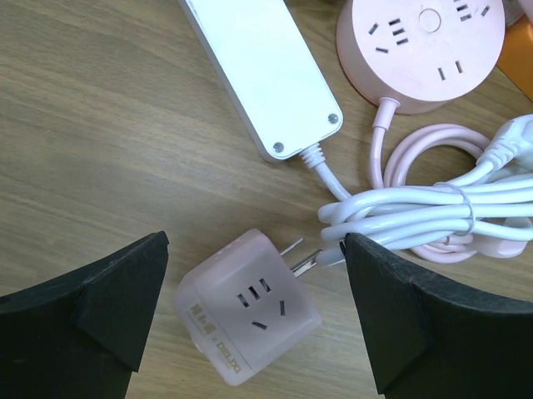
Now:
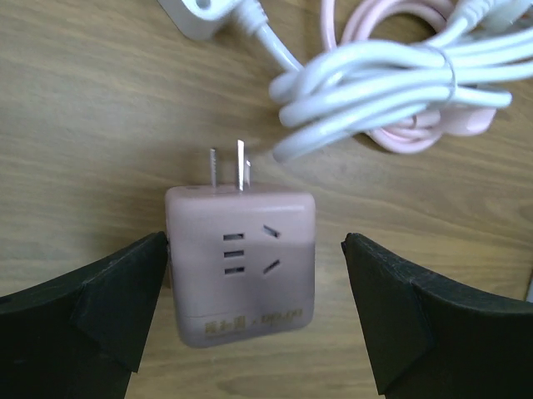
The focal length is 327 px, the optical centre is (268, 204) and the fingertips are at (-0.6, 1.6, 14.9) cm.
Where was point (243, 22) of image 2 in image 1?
[306, 159]
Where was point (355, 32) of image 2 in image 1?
[396, 164]
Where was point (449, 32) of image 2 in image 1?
[475, 172]
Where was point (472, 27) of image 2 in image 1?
[499, 168]
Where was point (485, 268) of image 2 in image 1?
out of view
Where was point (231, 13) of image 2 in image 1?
[297, 153]
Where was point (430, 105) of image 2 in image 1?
[454, 232]
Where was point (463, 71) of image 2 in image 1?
[483, 208]
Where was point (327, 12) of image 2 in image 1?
[375, 147]
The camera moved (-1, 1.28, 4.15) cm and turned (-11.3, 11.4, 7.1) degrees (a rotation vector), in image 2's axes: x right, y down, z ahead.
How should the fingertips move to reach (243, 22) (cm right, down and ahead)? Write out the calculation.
Match in image 1: (306, 159)
Lens distortion: small
With the camera's turn undone = (306, 159) rotated by (11.3, -11.4, -7.1) degrees = (231, 90)
Shift in y = 90 − 22 = 68 px
Pixels from centre = 90 − 204 = -114 px
Depth = (focal length × move down − pixels from centre × move ahead) ÷ shift = (327 × 1.28 − (-114) × 4.15) ÷ 68 = (418.56 − (-473.1)) ÷ 68 = 891.66 ÷ 68 = 13.1 cm
Right of the camera = (x − centre x) × depth ÷ focal length = (243 − 268) × 13.1 ÷ 327 = -1.0 cm
Down from the camera = (y − centre y) × depth ÷ focal length = (22 − 204) × 13.1 ÷ 327 = -7.3 cm
From the fingertips = (right, down, depth) − fingertips = (-1.0, -7.3, 13.1) − (-0.6, 1.6, 14.9) = (-0.4, -8.9, -1.8) cm
Would the fingertips close on that exact spot? no
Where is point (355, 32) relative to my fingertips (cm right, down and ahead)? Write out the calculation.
Match in image 1: (396, 164)
Lens distortion: small
With the camera's turn undone = (396, 164) rotated by (11.3, -11.4, -7.1) degrees = (320, 88)
Shift in y = 88 − 32 = 56 px
Pixels from centre = 88 − 204 = -116 px
Depth = (focal length × move down − pixels from centre × move ahead) ÷ shift = (327 × 1.28 − (-116) × 4.15) ÷ 56 = (418.56 − (-481.4)) ÷ 56 = 899.96 ÷ 56 = 16.1 cm
Right of the camera = (x − centre x) × depth ÷ focal length = (355 − 268) × 16.1 ÷ 327 = 4.3 cm
Down from the camera = (y − centre y) × depth ÷ focal length = (32 − 204) × 16.1 ÷ 327 = -8.5 cm
From the fingertips = (right, down, depth) − fingertips = (4.3, -8.5, 16.1) − (-0.6, 1.6, 14.9) = (4.9, -10.1, 1.2) cm
Would the fingertips close on that exact spot? no
